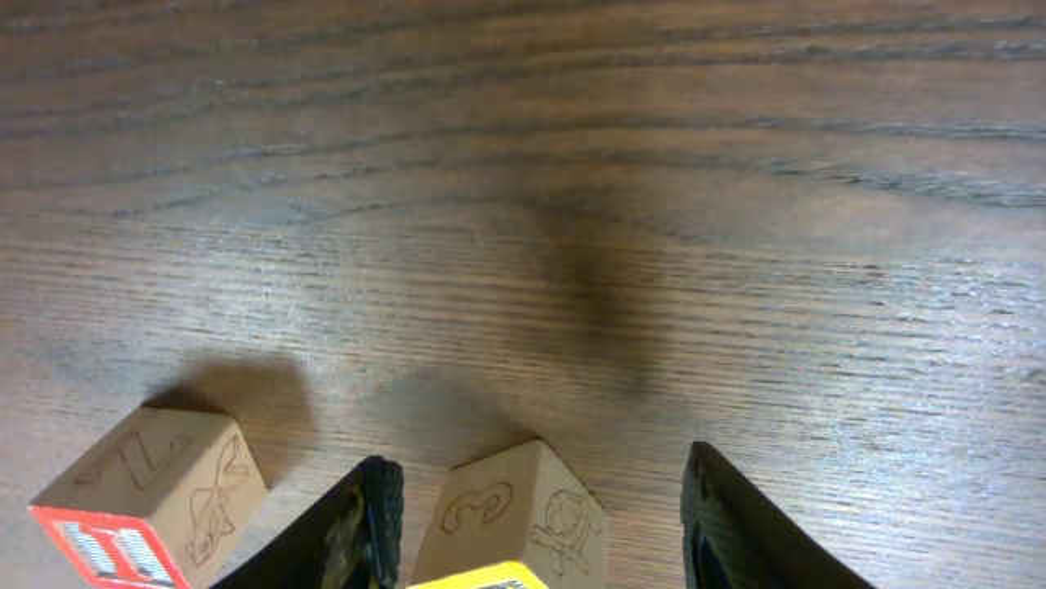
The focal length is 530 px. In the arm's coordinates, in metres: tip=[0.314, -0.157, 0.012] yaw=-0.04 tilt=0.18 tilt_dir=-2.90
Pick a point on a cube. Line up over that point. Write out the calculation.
Cube: at (143, 512)
Where the gripper would land: (537, 404)
Offset right in the image: about -0.079 m
Offset up in the image: about -0.018 m
Image right, in the arm's axes = (cos(yaw), sin(yaw)) = (cos(-0.04), sin(-0.04)) = (0.999, -0.040)
Image up, in the arm's axes = (-sin(yaw), cos(yaw)) = (0.040, 0.999)
Move = offset right * image right + offset up * image up = -0.079 * (0.999, -0.040) + (-0.018) * (0.040, 0.999) = (-0.080, -0.015) m
Target = tip + move = (0.314, -0.157) + (-0.080, -0.015) = (0.234, -0.172) m
Distance to move = sqrt((-0.080)^2 + (-0.015)^2) = 0.081 m
Already lined up (within 0.02 m)? 0.081 >= 0.02, so no
